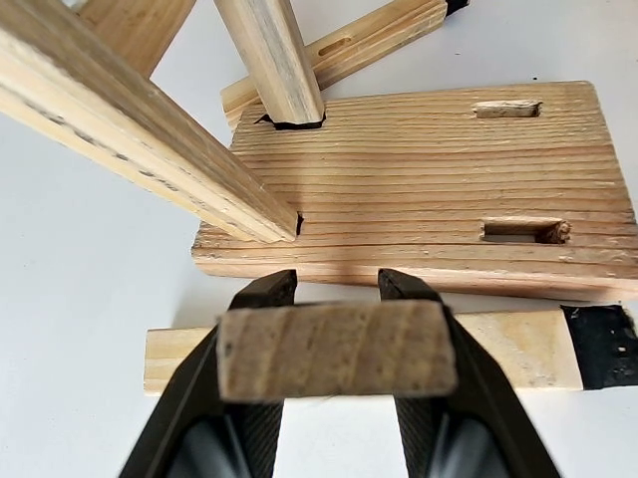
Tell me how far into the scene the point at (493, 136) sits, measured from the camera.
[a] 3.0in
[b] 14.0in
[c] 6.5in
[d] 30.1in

[c] 6.5in

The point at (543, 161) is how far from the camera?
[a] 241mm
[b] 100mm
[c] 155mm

[c] 155mm

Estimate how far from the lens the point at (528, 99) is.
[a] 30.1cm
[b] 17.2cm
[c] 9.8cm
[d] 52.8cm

[b] 17.2cm

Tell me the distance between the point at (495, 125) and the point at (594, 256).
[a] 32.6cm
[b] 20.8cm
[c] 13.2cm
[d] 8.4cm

[d] 8.4cm

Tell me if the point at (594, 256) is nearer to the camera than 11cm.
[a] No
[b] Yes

[a] No

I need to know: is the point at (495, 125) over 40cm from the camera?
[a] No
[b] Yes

[a] No

